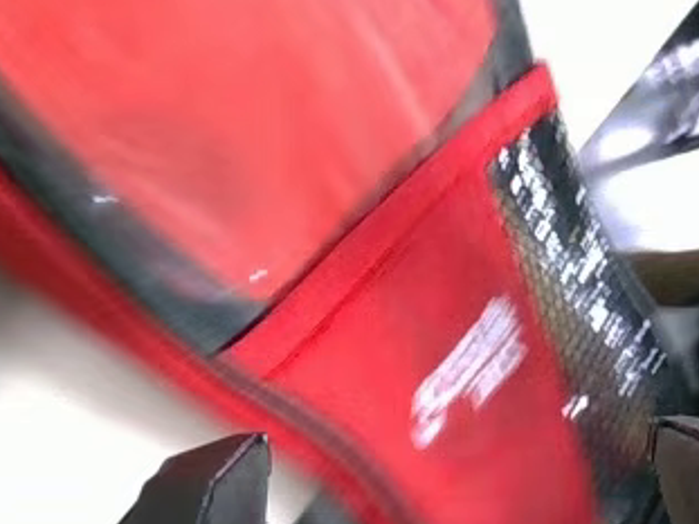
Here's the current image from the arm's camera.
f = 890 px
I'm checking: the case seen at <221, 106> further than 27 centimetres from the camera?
no
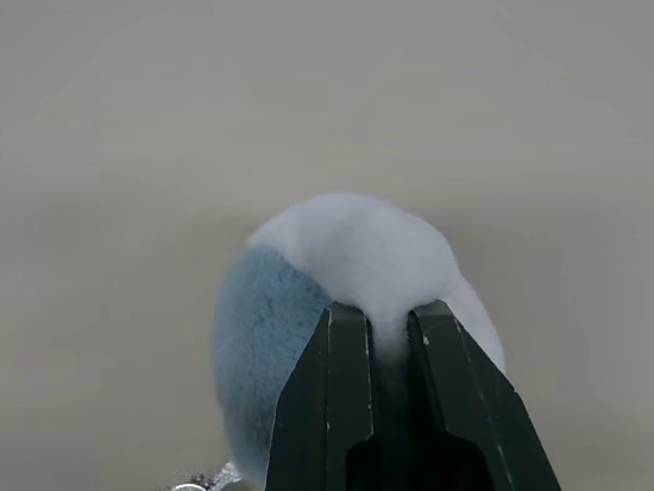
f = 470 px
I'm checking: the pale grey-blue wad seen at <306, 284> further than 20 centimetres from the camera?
no
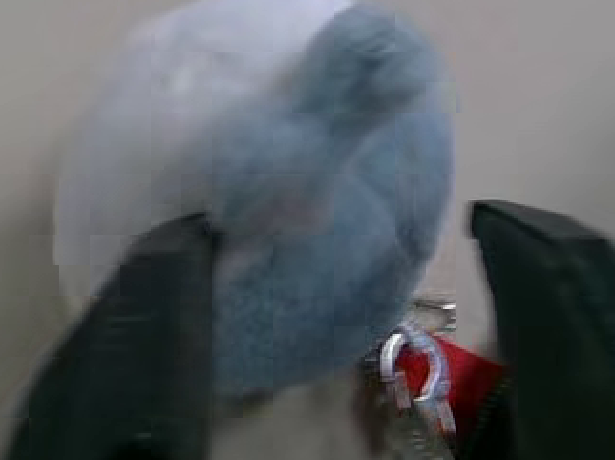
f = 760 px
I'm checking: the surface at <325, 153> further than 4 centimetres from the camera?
yes
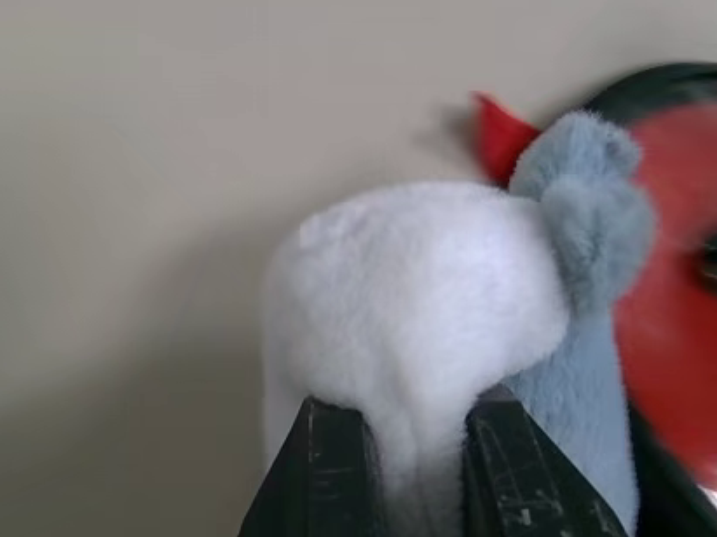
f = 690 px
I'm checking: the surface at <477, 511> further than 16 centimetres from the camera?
no
